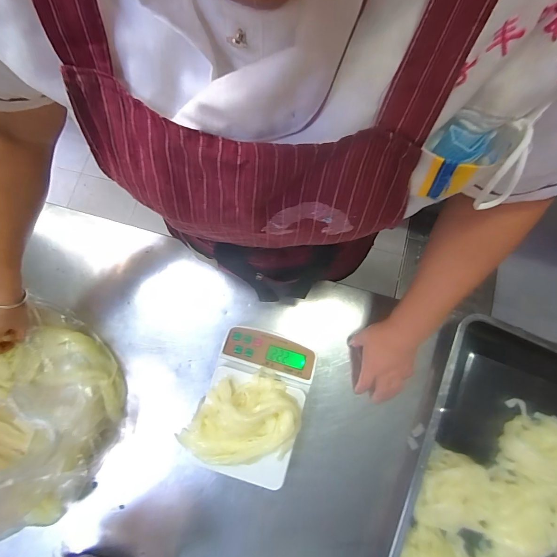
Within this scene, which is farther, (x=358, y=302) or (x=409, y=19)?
(x=358, y=302)

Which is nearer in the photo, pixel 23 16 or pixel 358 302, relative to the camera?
pixel 23 16

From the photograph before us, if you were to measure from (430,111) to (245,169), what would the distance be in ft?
0.35

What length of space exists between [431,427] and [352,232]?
387 mm

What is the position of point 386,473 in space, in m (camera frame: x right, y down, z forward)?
(0.174, 0.316, 0.505)

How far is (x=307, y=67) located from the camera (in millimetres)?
154

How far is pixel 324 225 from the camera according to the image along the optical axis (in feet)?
0.77

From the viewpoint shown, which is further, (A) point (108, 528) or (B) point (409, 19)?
(A) point (108, 528)

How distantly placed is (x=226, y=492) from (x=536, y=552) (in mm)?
463

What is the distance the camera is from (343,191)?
0.687 ft

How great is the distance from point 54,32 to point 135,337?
46.5cm

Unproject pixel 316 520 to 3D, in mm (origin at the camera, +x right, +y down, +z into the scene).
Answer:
(60, 381, 492)

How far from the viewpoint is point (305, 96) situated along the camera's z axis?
6.67 inches

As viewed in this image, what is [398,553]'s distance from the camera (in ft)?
1.46

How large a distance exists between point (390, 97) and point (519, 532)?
0.62 meters

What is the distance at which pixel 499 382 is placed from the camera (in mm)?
522

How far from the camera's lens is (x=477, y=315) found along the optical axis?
19.22 inches

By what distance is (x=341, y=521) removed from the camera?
19.30 inches

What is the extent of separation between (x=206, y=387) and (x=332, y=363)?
0.22 m

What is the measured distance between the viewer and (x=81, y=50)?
16.6 cm

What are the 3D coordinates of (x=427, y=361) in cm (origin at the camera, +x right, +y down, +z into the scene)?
(25.4, 14.0, 52.8)
